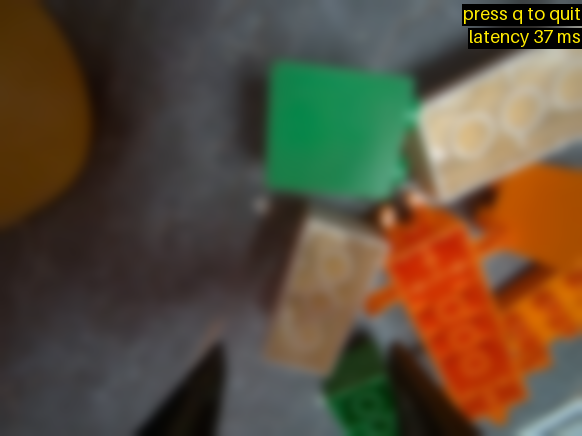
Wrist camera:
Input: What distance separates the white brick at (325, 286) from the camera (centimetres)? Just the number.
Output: 9.5
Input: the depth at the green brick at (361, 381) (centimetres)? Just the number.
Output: 11.0
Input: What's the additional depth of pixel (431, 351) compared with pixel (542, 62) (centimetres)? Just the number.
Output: 3.4
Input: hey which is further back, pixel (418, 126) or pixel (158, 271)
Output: pixel (158, 271)
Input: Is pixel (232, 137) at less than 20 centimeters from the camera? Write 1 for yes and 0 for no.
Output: 1
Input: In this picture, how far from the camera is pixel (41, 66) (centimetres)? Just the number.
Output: 7.4
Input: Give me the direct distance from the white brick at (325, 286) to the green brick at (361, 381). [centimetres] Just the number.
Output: 5.1
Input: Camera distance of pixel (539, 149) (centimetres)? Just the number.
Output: 7.5
